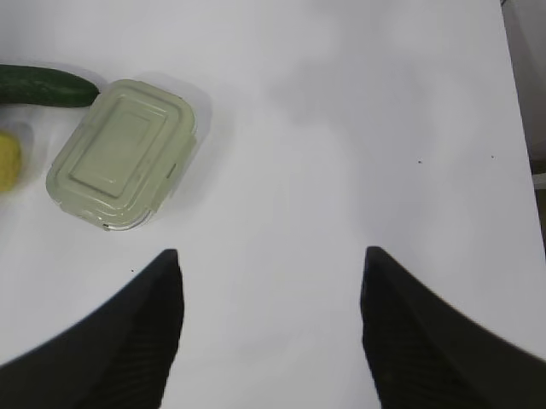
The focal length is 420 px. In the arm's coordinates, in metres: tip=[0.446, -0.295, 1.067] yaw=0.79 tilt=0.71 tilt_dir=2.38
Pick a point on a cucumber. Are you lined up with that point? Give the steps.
Cucumber: pixel (35, 85)
Going straight down, the gripper lands at: (270, 300)
Error right in the picture ≈ -0.246 m
Error up in the picture ≈ 0.222 m
Picture right, in the arm's axes = (cos(yaw), sin(yaw)) = (cos(0.79), sin(0.79)) = (0.704, 0.710)
Picture up, in the arm's axes = (-sin(yaw), cos(yaw)) = (-0.710, 0.704)
Move = error right × picture right + error up × picture up = -0.246 × (0.704, 0.710) + 0.222 × (-0.710, 0.704) = (-0.331, -0.018) m
Target = tip + move = (0.446, -0.295) + (-0.331, -0.018) = (0.115, -0.313) m
Length of the move = √((-0.331)² + (-0.018)²) = 0.331 m
Lined up (within 0.02 m)? 0.331 ≥ 0.02, so no
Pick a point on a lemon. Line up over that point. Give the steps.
Lemon: pixel (10, 148)
Going straight down, the gripper lands at: (270, 300)
Error right in the picture ≈ -0.261 m
Error up in the picture ≈ 0.151 m
Picture right, in the arm's axes = (cos(yaw), sin(yaw)) = (cos(0.79), sin(0.79)) = (0.704, 0.710)
Picture up, in the arm's axes = (-sin(yaw), cos(yaw)) = (-0.710, 0.704)
Move = error right × picture right + error up × picture up = -0.261 × (0.704, 0.710) + 0.151 × (-0.710, 0.704) = (-0.291, -0.079) m
Target = tip + move = (0.446, -0.295) + (-0.291, -0.079) = (0.155, -0.374) m
Length of the move = √((-0.291)² + (-0.079)²) = 0.302 m
Already lined up (within 0.02 m)? 0.302 ≥ 0.02, so no
